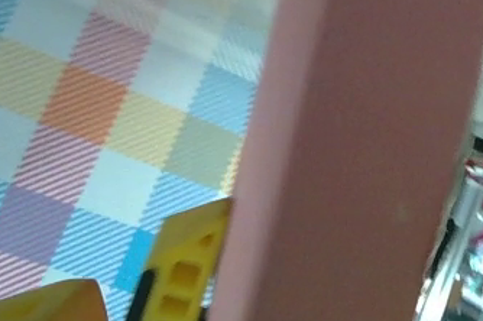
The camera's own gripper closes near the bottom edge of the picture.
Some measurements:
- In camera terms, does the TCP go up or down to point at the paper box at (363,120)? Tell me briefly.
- Camera frame says up.
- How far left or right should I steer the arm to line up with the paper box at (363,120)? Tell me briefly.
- 6mm to the right or so.
